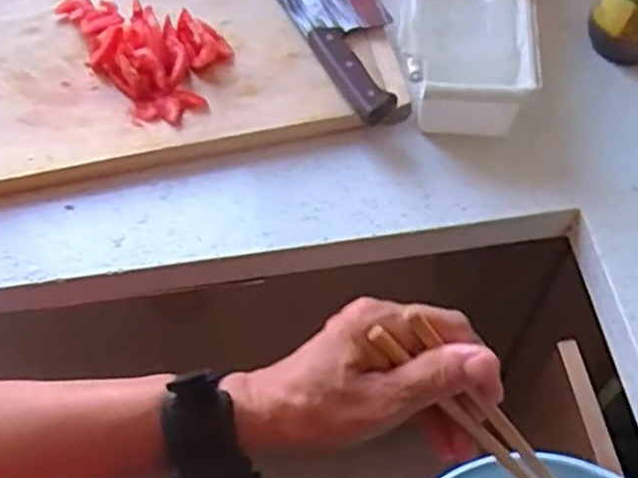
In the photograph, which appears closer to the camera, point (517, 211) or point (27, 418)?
point (27, 418)

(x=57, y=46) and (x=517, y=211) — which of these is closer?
(x=517, y=211)

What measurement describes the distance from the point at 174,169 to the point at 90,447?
0.36 metres

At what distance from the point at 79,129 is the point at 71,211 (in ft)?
0.25

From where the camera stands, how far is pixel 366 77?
681 millimetres

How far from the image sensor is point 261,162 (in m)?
0.69

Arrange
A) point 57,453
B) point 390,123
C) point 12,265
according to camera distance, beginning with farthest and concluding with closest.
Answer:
point 390,123, point 12,265, point 57,453

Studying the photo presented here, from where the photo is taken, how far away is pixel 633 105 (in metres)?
0.74

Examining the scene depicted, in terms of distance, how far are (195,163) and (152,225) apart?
2.95 inches

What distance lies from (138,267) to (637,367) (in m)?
0.41

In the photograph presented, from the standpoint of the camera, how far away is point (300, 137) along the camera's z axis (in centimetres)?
69.4

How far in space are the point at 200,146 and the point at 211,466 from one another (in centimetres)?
36.3

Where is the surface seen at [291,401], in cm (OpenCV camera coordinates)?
(-1.4, 8.1, 36.8)

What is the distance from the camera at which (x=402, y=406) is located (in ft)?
1.18

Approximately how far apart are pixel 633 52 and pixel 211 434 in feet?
1.87

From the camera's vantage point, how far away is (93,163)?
665 mm

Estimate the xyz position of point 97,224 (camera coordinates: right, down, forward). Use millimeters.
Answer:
(-198, -13, 660)

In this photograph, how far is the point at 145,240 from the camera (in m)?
0.65

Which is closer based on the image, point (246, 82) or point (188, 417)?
point (188, 417)

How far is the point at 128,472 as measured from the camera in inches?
15.43

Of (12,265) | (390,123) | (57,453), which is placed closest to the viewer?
(57,453)

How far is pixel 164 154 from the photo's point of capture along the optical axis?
676 mm

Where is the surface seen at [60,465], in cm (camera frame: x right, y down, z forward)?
(-13.0, 11.4, 36.9)
